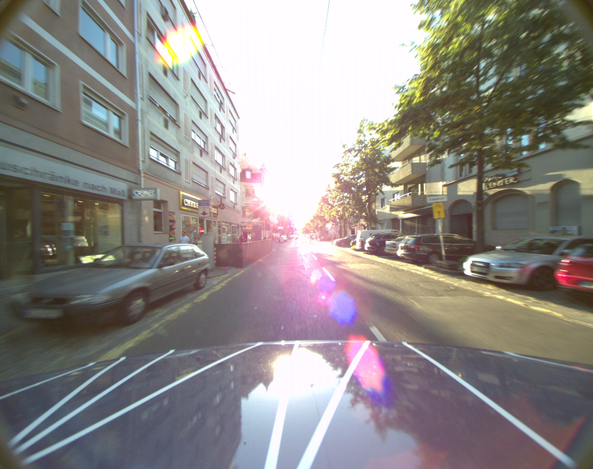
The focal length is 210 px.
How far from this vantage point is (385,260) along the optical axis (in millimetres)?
13141

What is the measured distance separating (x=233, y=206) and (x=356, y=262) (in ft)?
51.8

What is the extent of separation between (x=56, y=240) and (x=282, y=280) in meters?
9.38

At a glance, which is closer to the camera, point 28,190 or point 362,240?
point 28,190

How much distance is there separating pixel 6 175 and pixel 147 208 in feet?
16.0

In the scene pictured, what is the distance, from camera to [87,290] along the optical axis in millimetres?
3484

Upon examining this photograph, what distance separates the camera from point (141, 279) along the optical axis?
4.06m

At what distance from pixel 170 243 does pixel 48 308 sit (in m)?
8.97

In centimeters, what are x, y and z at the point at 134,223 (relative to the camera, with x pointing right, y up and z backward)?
(-703, 57, -899)

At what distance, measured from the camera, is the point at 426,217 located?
19479 mm

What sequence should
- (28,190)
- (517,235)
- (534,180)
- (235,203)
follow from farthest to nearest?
1. (235,203)
2. (517,235)
3. (534,180)
4. (28,190)

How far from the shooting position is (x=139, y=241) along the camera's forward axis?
905 centimetres

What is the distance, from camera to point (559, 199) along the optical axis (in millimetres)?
9822

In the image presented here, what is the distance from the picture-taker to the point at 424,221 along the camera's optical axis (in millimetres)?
19804

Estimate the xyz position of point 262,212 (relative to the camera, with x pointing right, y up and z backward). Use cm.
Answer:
(-382, 264, -2266)

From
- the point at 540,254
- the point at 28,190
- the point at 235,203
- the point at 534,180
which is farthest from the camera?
the point at 235,203

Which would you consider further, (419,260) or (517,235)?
(517,235)

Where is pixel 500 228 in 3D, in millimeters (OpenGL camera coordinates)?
(12554, 531, -12877)

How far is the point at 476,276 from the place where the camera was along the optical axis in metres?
6.09

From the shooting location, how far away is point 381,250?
49.1ft

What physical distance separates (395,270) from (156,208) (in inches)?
549

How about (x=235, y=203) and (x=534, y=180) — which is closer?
(x=534, y=180)

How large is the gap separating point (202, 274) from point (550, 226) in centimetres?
1563
